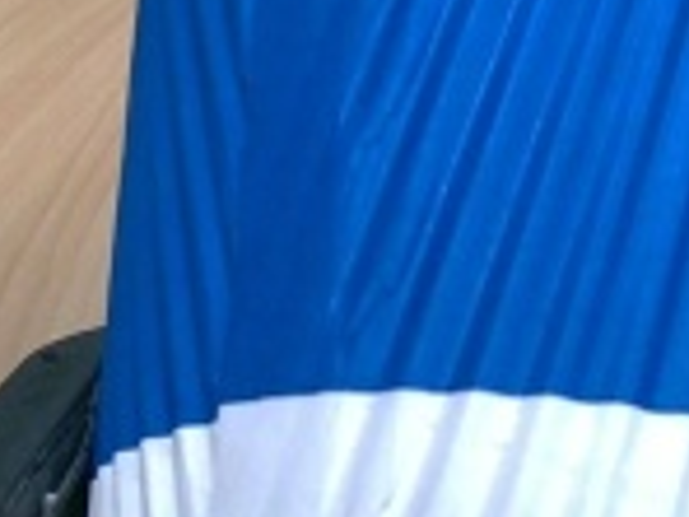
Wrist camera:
Give the depth of the point at (x=593, y=118) relative to the camera. Report lengths in metres.
=> 0.063
how far is the point at (x=104, y=207) from the point at (x=593, y=118) in real life
Report lengths in metres.
=> 0.282
Find the distance between the point at (x=104, y=207) and the camera. Report lengths in metres.
=> 0.330
